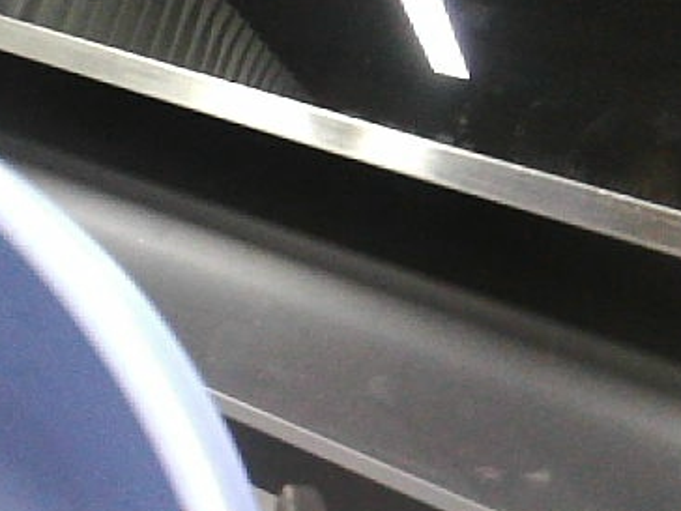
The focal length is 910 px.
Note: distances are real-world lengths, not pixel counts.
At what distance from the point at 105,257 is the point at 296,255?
292 mm

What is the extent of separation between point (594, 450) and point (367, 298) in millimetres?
105

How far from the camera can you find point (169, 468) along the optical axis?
0.079 m

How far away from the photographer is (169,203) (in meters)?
0.407

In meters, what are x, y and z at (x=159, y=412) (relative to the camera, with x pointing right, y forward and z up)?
(-0.016, 0.079, -0.014)

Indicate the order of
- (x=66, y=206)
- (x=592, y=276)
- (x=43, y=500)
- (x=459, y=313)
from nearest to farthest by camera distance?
(x=43, y=500) < (x=592, y=276) < (x=459, y=313) < (x=66, y=206)

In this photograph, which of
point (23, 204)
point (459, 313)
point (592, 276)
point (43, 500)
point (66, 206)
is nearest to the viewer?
point (23, 204)

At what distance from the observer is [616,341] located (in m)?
0.346

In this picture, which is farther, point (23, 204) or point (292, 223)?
point (292, 223)

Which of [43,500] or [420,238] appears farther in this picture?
[420,238]

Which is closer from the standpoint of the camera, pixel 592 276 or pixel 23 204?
pixel 23 204

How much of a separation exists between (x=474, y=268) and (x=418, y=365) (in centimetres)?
4.4

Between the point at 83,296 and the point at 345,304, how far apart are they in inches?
11.90

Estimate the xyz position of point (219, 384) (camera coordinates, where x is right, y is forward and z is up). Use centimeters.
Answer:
(-4.8, 35.8, -5.1)

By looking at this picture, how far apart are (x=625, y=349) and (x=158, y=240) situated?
0.199 metres

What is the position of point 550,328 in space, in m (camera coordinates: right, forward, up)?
(0.079, 0.355, -0.028)

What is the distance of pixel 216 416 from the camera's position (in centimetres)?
10.0

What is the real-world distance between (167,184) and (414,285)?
120mm

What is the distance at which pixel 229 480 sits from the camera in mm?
86

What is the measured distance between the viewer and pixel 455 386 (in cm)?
35.9

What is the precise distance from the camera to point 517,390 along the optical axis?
1.169 feet

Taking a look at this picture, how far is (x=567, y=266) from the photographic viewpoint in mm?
342

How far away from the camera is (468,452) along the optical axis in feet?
1.120
